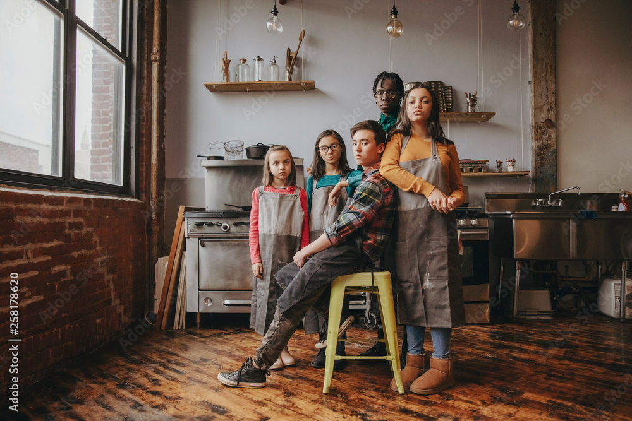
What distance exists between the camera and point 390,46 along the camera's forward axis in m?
3.92

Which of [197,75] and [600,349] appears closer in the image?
[600,349]

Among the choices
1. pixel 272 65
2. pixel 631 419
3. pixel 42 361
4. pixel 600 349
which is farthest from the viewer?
pixel 272 65

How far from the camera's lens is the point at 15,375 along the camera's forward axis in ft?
6.04

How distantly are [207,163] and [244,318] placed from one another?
1.42 m

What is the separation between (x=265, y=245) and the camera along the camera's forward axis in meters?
2.18

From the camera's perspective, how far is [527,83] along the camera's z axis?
3.91 metres

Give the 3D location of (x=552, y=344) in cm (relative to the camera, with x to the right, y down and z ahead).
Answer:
(156, 88, 262)

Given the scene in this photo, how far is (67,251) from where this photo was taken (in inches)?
88.8

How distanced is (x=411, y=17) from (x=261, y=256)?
9.98 ft

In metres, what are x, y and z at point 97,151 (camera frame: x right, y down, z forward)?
(-1.64, -0.45, 2.98)

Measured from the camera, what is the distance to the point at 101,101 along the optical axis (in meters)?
3.02

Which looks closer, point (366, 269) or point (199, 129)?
point (366, 269)

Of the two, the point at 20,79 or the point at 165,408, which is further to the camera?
the point at 20,79

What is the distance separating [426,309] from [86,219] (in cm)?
206

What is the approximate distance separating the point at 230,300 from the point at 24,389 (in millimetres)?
1428

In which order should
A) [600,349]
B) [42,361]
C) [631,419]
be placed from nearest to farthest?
[631,419] < [42,361] < [600,349]

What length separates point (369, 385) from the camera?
1940 mm

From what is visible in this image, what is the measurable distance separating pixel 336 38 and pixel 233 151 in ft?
4.97

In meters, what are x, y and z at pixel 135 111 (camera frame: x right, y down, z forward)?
(-1.52, -0.83, 3.33)

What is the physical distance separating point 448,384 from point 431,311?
1.22ft

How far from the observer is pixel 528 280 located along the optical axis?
150 inches

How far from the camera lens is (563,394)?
183 cm
